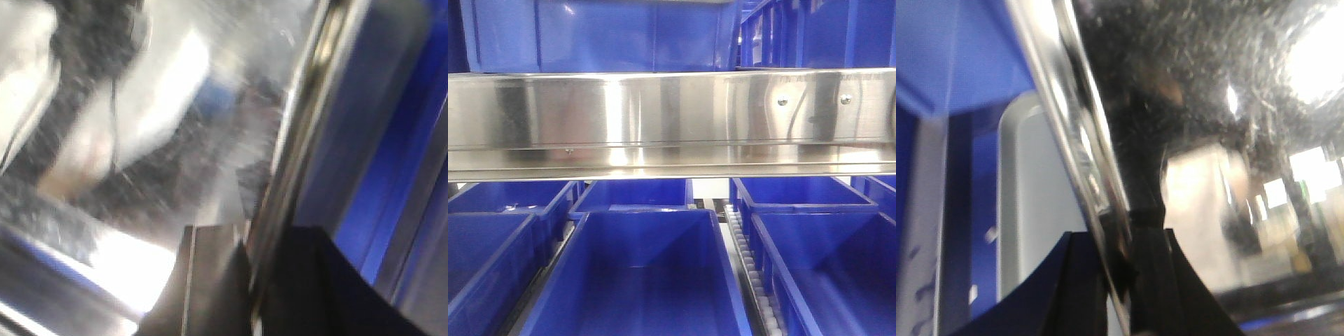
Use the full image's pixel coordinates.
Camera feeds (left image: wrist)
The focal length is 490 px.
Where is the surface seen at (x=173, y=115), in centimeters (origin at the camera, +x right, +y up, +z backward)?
(-1.8, 1.9, -17.7)

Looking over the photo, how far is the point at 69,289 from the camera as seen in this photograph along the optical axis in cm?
19.0

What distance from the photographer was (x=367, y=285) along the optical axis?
0.288 feet

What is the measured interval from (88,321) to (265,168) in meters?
0.086

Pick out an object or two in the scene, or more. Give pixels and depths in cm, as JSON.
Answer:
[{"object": "silver tray", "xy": [177, 26], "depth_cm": 17.6}]

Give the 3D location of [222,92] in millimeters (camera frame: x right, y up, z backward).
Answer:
(0, 27, -171)

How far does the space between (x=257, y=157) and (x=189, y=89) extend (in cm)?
3.5

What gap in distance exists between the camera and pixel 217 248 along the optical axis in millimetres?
103

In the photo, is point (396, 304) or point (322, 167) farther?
point (322, 167)

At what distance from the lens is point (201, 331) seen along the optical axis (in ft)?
0.270

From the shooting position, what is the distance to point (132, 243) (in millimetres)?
180

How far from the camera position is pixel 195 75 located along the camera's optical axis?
17.4 cm

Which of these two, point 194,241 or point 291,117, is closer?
point 194,241

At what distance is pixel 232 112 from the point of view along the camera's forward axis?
0.171 meters

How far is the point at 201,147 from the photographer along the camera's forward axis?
176 mm

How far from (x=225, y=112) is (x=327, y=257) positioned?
0.087 metres

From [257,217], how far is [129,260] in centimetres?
8.6

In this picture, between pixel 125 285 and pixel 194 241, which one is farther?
pixel 125 285
